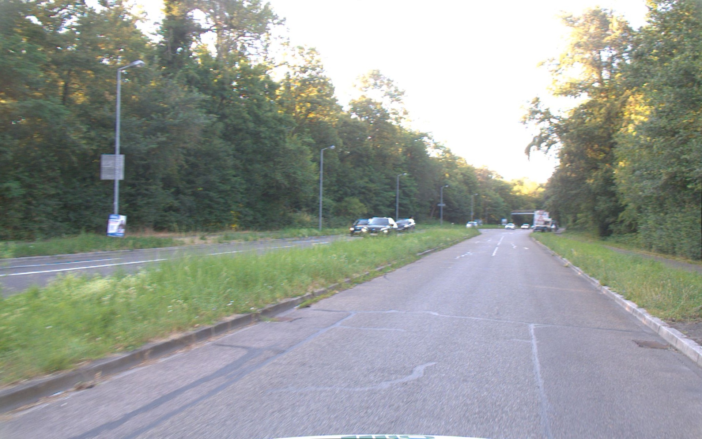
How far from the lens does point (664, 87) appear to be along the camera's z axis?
21.1m

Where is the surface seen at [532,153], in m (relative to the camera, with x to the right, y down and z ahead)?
(17.64, -5.98, 59.17)

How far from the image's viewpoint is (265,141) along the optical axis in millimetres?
45433

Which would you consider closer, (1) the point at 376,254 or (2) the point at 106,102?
(1) the point at 376,254

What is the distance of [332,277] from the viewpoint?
537 inches

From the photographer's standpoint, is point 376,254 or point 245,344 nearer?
point 245,344

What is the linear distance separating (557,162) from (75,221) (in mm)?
40255

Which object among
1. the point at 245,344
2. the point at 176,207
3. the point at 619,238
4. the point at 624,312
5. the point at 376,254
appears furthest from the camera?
the point at 619,238

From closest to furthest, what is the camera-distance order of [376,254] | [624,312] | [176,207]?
[624,312], [376,254], [176,207]

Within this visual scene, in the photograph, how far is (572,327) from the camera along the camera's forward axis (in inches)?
360

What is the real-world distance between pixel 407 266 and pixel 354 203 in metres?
55.2

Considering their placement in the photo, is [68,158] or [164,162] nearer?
[68,158]

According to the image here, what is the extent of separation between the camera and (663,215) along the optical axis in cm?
2925

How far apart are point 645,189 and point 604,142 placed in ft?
79.8

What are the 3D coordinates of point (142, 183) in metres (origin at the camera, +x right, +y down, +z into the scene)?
(-12.65, -1.82, 34.84)

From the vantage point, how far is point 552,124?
187ft

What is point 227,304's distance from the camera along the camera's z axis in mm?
8841

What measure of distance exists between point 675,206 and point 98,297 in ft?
88.3

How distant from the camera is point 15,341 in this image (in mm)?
5760

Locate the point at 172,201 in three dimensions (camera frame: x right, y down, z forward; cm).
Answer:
(-1107, -86, 3539)

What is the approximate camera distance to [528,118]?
55.4 meters

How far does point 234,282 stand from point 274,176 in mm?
37489

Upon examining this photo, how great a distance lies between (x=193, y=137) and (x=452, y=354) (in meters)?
28.4
